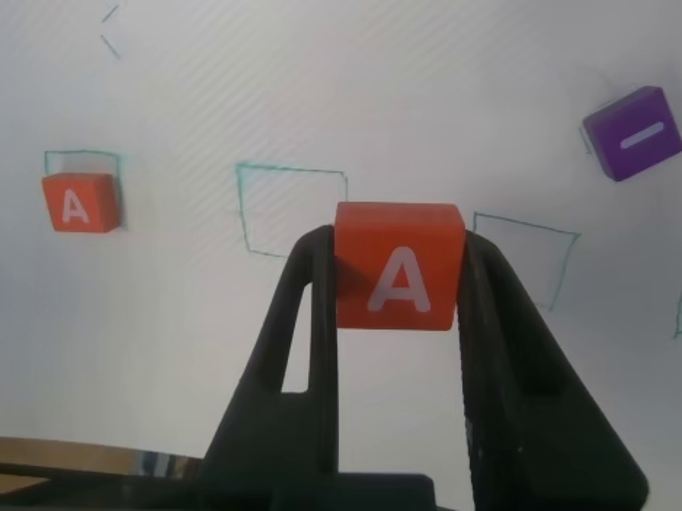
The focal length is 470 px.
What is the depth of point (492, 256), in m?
0.11
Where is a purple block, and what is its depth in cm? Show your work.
Position in the image: (633, 135)
Edges: (618, 100), (650, 165)
Size in the image = sqrt((650 - 618)^2 + (165 - 100)^2) = 72 px
Real size: about 3.1 cm
Distance = focal length * real size / size in the image = 470 * 3.1 / 72 = 20.2 cm
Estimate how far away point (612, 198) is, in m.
0.23
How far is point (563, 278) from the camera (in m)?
0.24
